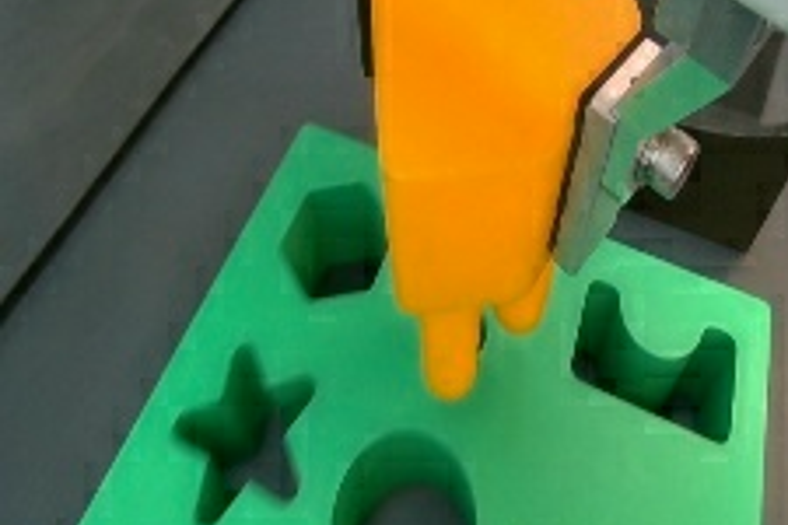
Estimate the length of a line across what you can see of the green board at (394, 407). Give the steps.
Physical span ≈ 24.5 cm
Edge pixels: (148, 407), (765, 407)
Span in pixels = 765 - 148 = 617 px
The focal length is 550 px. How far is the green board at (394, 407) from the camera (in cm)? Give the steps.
Distance = focal length · physical span / span in pixels = 550 · 24.5 / 617 = 21.8 cm
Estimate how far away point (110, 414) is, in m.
0.274
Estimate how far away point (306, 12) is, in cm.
40.8
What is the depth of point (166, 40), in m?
0.372
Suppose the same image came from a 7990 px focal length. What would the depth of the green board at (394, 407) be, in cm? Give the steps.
Distance = focal length · physical span / span in pixels = 7990 · 24.5 / 617 = 317.3 cm
